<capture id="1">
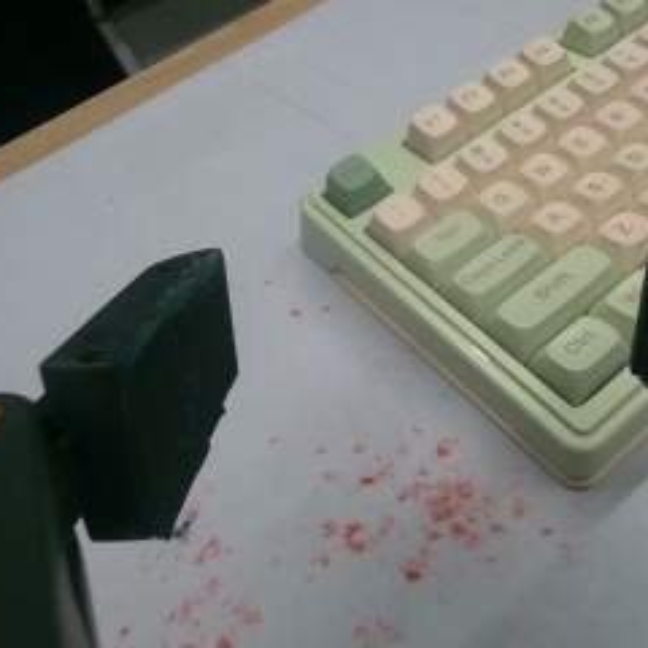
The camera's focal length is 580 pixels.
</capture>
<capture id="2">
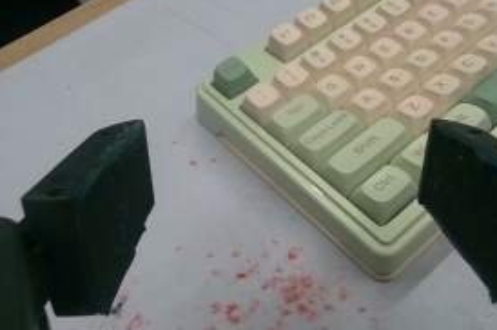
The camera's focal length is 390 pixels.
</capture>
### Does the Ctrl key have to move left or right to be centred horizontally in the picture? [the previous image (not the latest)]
left

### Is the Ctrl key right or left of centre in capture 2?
right

